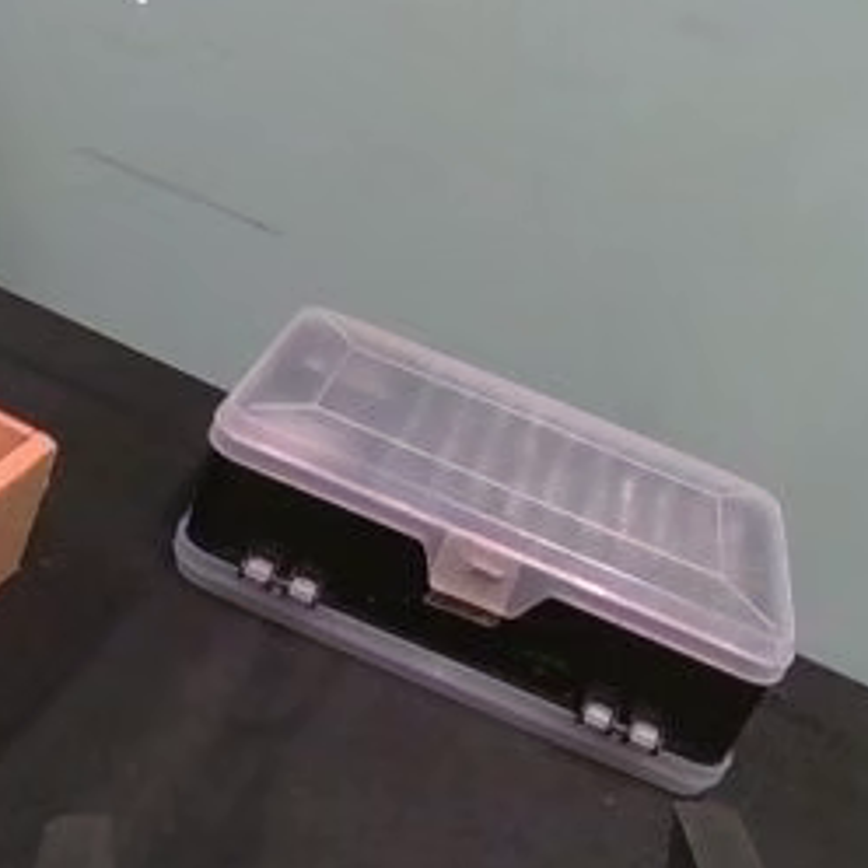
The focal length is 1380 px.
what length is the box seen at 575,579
15.2 cm
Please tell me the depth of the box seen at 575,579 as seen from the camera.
34.3 cm
